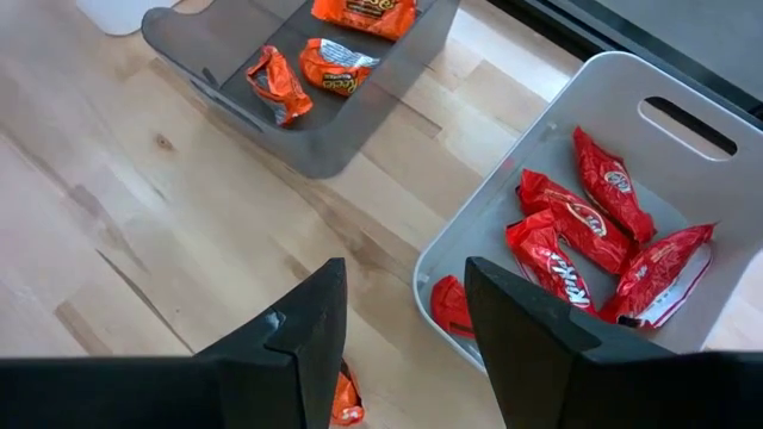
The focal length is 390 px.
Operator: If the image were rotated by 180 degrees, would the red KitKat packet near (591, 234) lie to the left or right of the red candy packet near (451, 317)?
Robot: left
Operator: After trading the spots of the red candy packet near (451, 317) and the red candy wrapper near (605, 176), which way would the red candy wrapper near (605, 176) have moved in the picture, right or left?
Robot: left
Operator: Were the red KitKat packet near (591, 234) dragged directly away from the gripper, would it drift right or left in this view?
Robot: right
